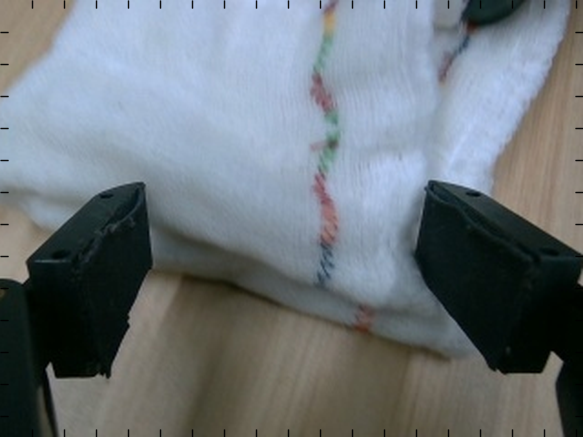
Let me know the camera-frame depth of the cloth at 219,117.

That's 0.099 m.

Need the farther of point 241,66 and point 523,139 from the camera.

I think point 523,139.

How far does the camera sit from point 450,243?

It's about 0.084 m away.

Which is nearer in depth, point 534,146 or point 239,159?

It's point 239,159.

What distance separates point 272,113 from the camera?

About 0.099 m from the camera.

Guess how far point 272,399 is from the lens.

Its depth is about 0.100 m.

